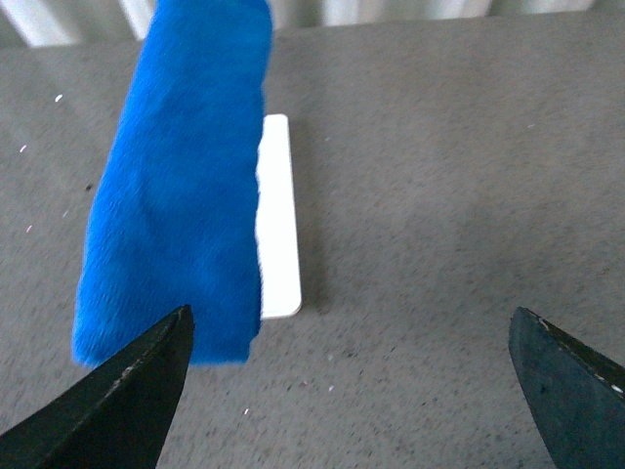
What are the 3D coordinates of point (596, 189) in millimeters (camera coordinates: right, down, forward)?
(297, -53, 403)

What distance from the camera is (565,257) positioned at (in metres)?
0.36

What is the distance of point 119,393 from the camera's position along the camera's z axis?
69 mm

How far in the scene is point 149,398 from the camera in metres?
0.08

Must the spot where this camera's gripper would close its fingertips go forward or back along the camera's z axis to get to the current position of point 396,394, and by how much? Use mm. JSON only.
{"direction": "forward", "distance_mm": 199}

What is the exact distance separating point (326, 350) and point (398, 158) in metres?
0.23

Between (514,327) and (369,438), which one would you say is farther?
(369,438)

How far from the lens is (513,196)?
1.314ft

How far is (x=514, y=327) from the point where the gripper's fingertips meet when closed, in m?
0.04

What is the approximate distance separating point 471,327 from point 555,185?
19.8 centimetres

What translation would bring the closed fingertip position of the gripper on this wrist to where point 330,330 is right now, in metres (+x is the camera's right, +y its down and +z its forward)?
(0.007, 0.055, 0.227)

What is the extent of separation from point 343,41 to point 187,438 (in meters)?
0.54

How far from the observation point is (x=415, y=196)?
0.40 m

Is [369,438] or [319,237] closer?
[369,438]

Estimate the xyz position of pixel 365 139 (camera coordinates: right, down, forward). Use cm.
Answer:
(6.2, -11.8, 45.5)

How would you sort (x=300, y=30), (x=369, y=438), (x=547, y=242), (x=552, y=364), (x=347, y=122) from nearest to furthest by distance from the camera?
(x=552, y=364)
(x=369, y=438)
(x=547, y=242)
(x=347, y=122)
(x=300, y=30)

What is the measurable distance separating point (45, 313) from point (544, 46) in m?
0.69

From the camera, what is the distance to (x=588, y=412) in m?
0.07

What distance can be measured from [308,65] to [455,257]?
1.130 feet

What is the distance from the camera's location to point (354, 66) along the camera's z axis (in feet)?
1.76

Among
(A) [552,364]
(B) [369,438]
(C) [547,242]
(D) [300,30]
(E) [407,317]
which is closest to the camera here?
(A) [552,364]

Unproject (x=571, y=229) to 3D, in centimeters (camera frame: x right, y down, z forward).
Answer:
(25.4, -1.1, 37.8)

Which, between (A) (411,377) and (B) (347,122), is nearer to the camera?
(A) (411,377)

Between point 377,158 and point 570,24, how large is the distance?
408mm

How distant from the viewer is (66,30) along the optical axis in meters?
0.57

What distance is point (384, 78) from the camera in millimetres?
518

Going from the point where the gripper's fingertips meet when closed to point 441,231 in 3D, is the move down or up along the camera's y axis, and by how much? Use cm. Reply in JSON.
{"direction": "up", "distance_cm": 3.0}
